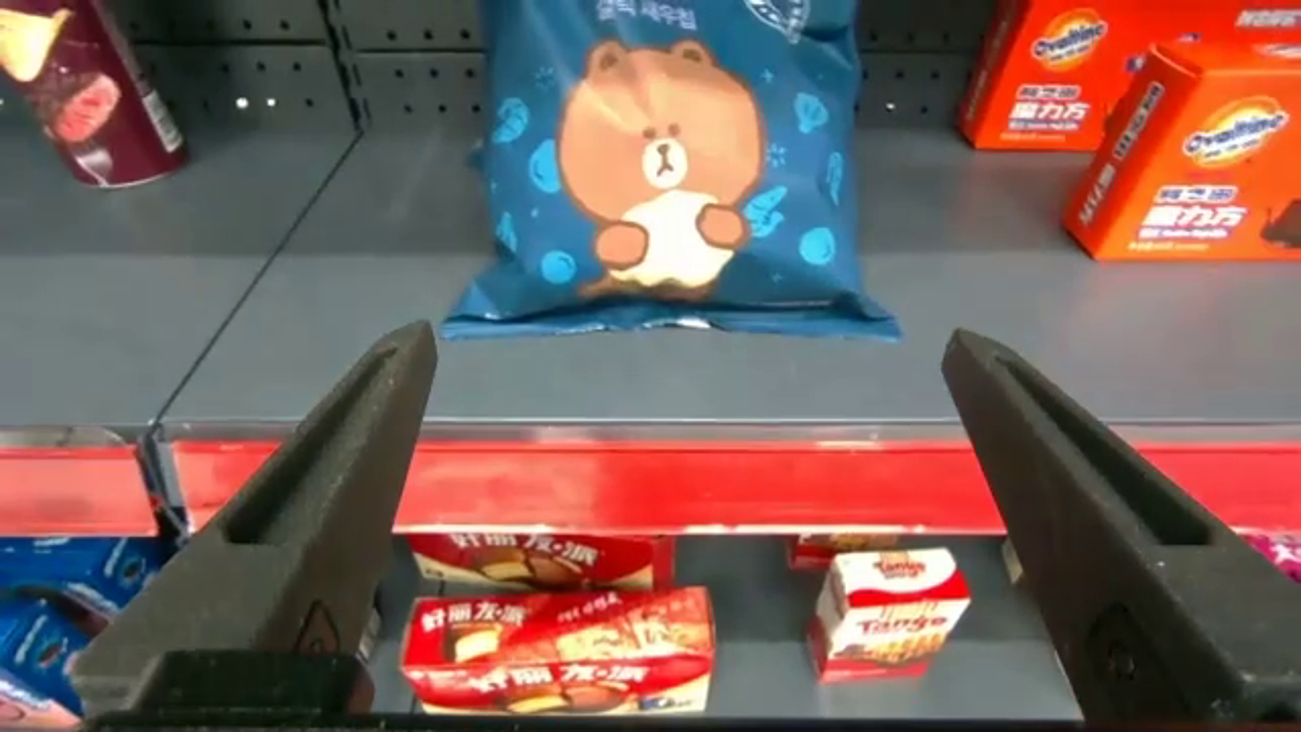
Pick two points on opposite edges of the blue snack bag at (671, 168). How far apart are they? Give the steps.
Real span ~ 16.7 cm
Opposite edges: (482, 168), (852, 168)
Span in pixels = 852 - 482 = 370 px
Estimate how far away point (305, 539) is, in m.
0.08
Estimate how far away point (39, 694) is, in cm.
51.1
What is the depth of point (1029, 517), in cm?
9.7
